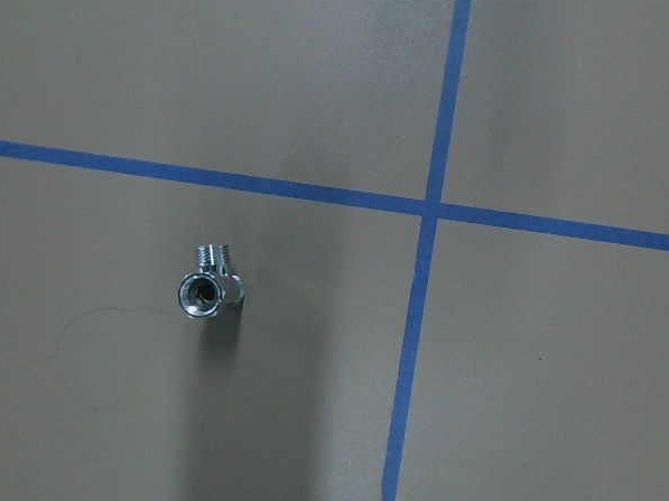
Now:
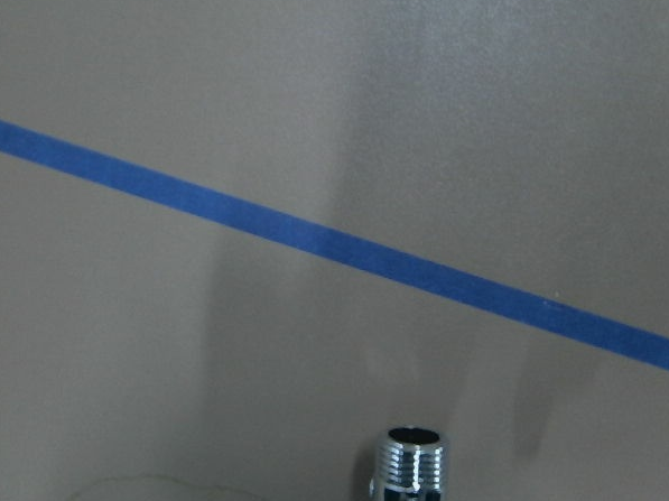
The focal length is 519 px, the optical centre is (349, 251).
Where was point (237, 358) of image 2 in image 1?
[136, 238]
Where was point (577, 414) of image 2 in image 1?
[310, 236]
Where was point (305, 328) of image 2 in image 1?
[168, 217]
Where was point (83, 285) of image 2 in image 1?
[54, 215]
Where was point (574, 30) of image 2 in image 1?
[273, 47]
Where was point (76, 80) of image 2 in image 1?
[36, 114]
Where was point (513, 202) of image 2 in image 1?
[259, 135]
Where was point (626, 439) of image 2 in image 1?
[337, 244]
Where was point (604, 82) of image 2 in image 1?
[292, 69]
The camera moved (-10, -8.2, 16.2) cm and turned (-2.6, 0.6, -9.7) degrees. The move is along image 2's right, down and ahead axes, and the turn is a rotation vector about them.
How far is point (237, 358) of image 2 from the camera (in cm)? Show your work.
In image 1: (136, 238)
Lens distortion: small
Corrected for the turn = (136, 238) rotated by (2.6, -0.6, 9.7) degrees = (136, 178)
Shift in y = 178 - 358 = -180 px
Pixels from centre = 178 - 251 = -73 px
Depth = (focal length * move down - pixels from centre * move ahead) / shift = (519 * (-8.2) - (-73) * 16.2) / (-180) = (-4255.8 - (-1182.6)) / (-180) = -3073.2 / (-180) = 17.1 cm
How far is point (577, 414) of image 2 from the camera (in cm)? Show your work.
In image 1: (310, 236)
Lens distortion: small
Corrected for the turn = (310, 236) rotated by (2.6, -0.6, 9.7) degrees = (310, 206)
Shift in x = 310 - 577 = -267 px
Pixels from centre = 310 - 349 = -39 px
Depth = (focal length * move right - pixels from centre * move ahead) / shift = (519 * (-10) - (-39) * 16.2) / (-267) = (-5190 - (-631.8)) / (-267) = -4558.2 / (-267) = 17.1 cm
